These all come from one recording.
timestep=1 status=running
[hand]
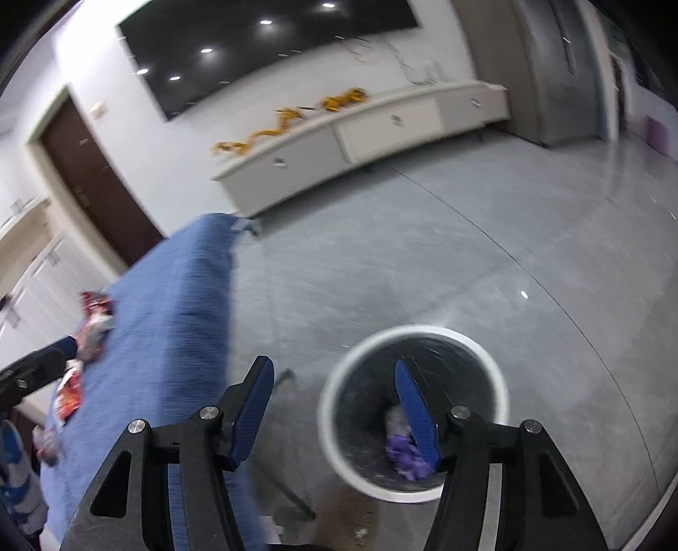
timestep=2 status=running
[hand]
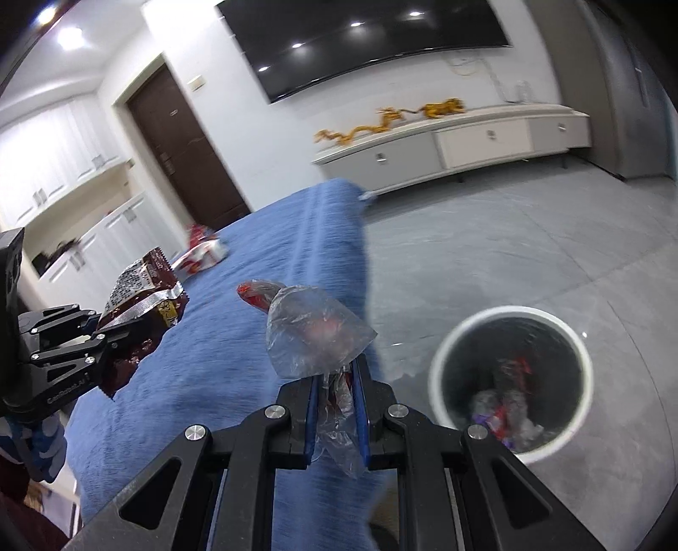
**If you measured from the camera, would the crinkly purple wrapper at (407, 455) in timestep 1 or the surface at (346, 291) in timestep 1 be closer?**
The crinkly purple wrapper at (407, 455) in timestep 1.

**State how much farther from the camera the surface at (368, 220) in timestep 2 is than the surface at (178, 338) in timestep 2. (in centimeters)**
108.9cm.

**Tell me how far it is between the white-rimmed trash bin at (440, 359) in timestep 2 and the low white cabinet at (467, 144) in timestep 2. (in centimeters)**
127.9cm.

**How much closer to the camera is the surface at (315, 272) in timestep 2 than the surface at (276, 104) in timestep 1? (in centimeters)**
86.7cm.

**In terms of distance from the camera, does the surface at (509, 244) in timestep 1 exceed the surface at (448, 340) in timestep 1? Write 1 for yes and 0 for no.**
1

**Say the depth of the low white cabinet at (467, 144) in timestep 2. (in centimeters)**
108.8cm.

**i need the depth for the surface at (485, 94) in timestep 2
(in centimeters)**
105.5cm.

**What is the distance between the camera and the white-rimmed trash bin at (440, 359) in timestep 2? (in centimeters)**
35.8cm.

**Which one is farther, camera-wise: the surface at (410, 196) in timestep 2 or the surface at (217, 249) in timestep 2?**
The surface at (410, 196) in timestep 2.

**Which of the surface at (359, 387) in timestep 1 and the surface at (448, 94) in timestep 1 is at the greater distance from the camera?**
The surface at (448, 94) in timestep 1.

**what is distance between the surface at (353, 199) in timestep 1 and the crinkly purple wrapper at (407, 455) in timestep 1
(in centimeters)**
117.2cm.

